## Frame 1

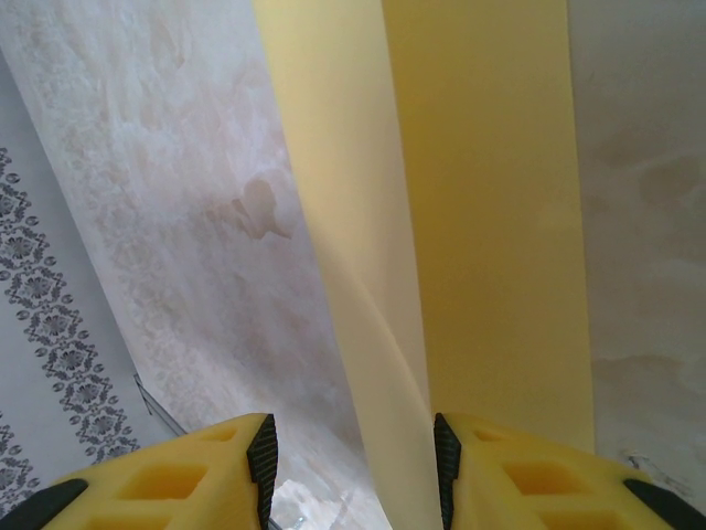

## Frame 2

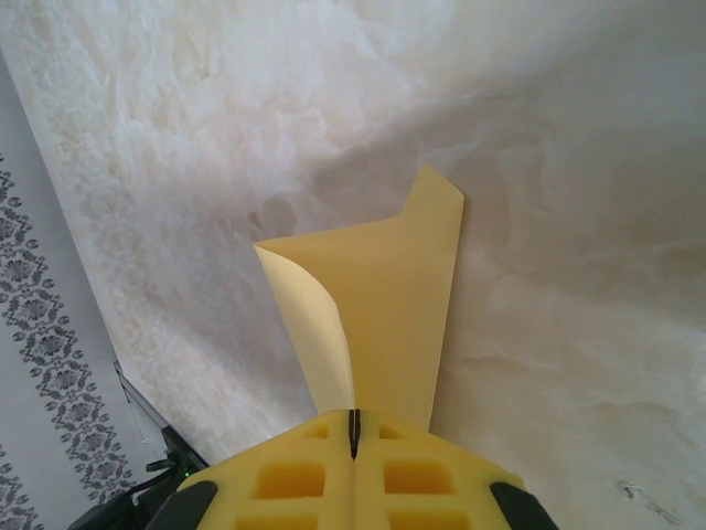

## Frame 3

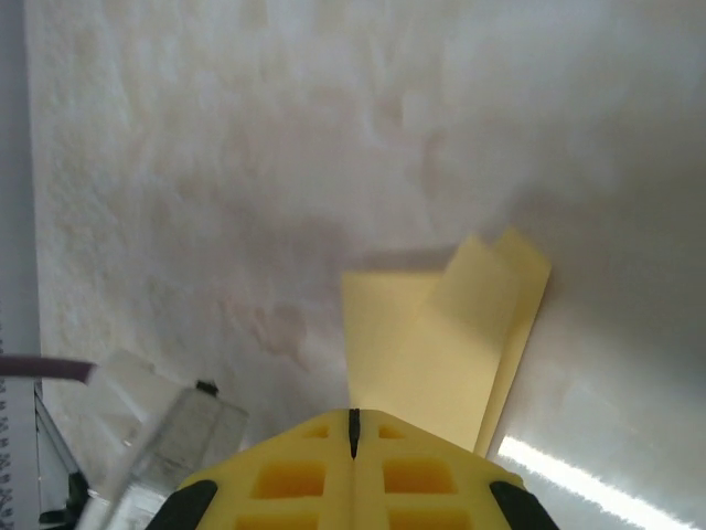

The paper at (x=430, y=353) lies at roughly 14.1 centimetres from the camera.
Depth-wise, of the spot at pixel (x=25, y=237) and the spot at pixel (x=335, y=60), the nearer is the spot at pixel (x=335, y=60).
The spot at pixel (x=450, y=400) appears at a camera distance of 13.8 centimetres.
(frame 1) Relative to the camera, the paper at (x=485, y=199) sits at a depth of 10.4 centimetres.
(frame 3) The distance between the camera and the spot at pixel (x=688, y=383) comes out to 9.7 centimetres.
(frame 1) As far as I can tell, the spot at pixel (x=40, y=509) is 5.8 centimetres from the camera.
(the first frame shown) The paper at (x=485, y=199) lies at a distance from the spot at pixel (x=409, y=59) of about 3.8 centimetres.
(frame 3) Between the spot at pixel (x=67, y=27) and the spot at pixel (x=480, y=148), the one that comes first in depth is the spot at pixel (x=480, y=148).
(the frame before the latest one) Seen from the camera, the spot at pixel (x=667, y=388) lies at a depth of 9.9 centimetres.
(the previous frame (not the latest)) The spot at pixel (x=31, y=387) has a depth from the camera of 61.7 centimetres.
